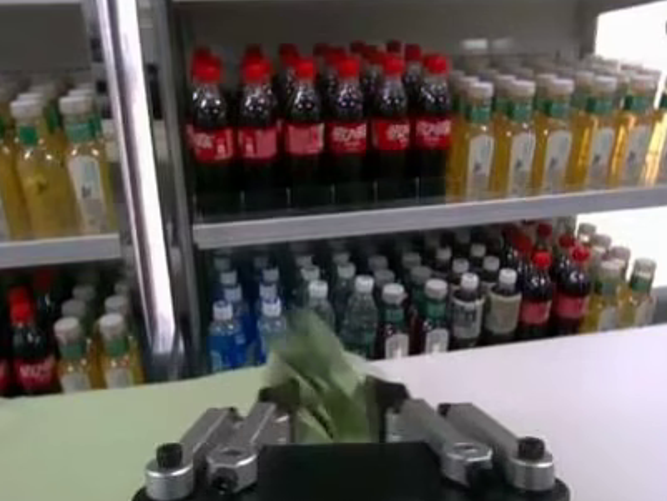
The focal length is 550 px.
Operator: I want to know how far the spot at (108, 280) is from the camera.
Robot: The spot at (108, 280) is at a depth of 1035 mm.
Operator: What's the depth of the spot at (143, 138) in this frame?
Robot: The scene depth at the spot at (143, 138) is 687 mm.
Operator: What's the camera depth reading for the dark cola bottles located at (313, 122)?
Robot: The camera sees the dark cola bottles located at (313, 122) at a depth of 856 mm.
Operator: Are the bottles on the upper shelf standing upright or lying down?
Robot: The bottles on the upper shelf are standing upright.
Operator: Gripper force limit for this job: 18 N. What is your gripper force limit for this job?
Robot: 18 N
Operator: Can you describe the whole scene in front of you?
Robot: I'm facing shelves stocked with rows of bottled drinks, including dark ones with red caps and golden ones with pale caps. A pale surface, greenish on the left and white on the right, lies in front of the shelves. My gripper is at the bottom of the view with something green and blurry between its fingers.
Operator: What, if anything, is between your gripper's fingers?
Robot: A blurry, crumpled-looking green item is between my gripper's fingers.
